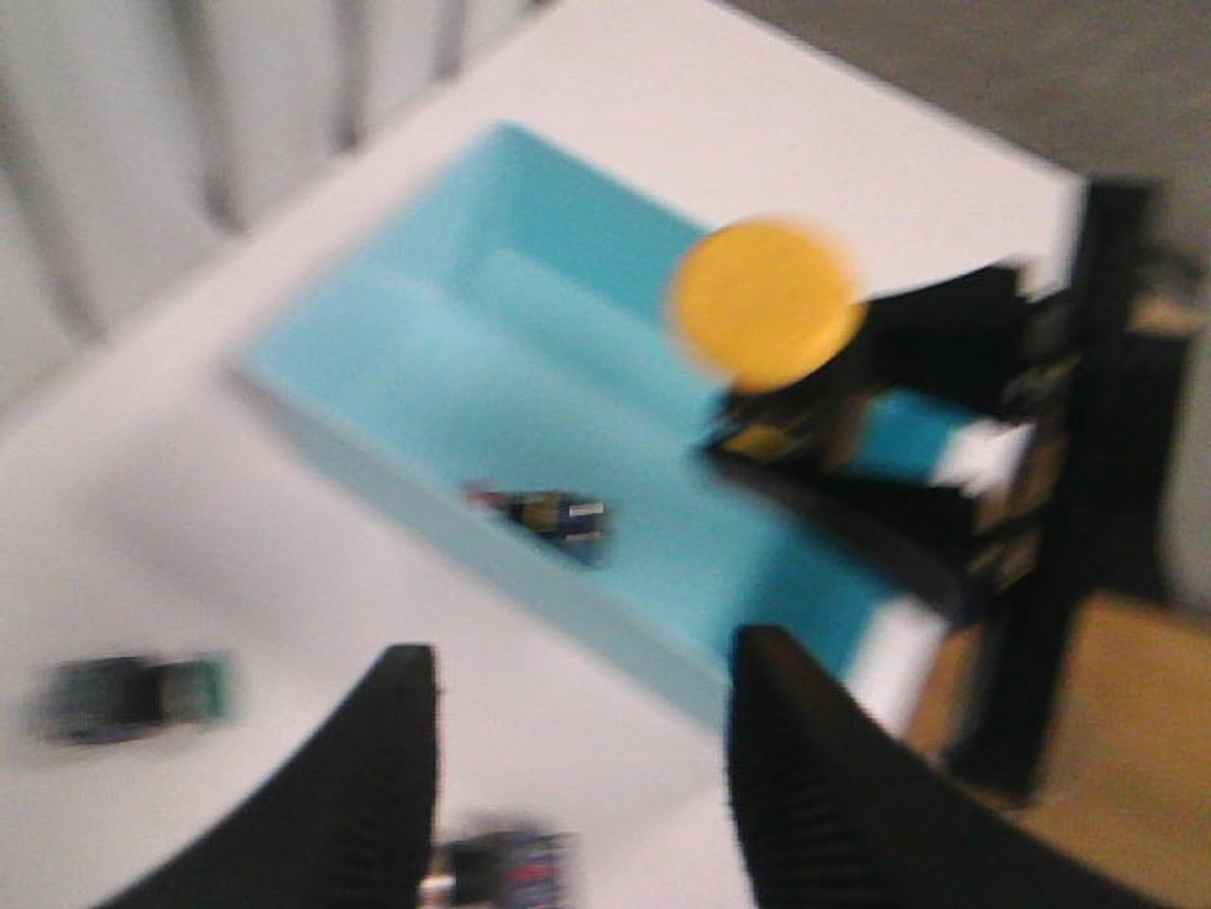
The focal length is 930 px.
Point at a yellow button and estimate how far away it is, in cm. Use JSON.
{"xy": [763, 302], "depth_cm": 18.9}
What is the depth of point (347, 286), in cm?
48.1
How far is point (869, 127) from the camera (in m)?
0.751
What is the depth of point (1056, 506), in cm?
20.0
